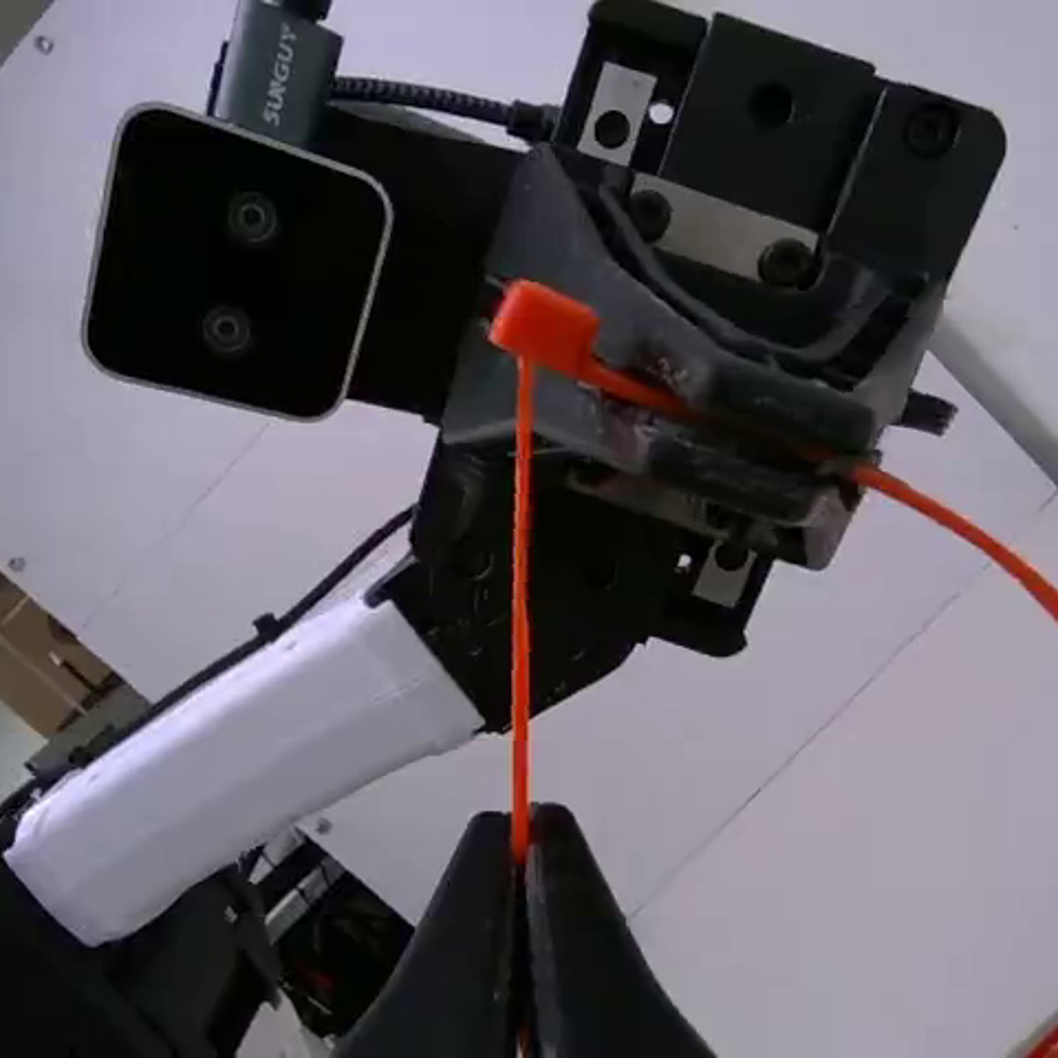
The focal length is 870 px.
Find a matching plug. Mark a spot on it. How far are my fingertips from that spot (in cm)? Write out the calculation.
Where the fingertips would meet: at (529, 856), depth ≈ 9.5 cm
Matching plug: at (274, 40), depth ≈ 13.3 cm
Ahead = object depth − fingertip depth = 13.3 − 9.5 = 3.8 cm
Right of the fingertips ≈ -3.9 cm
Down from the fingertips ≈ -11.2 cm
Total distance = √(ahead² + right² + down²) = √(3.8² + (-3.9)² + (-11.2)²) = 12.5 cm
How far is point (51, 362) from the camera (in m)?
0.808
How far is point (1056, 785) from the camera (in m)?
0.594
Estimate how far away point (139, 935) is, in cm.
31.3
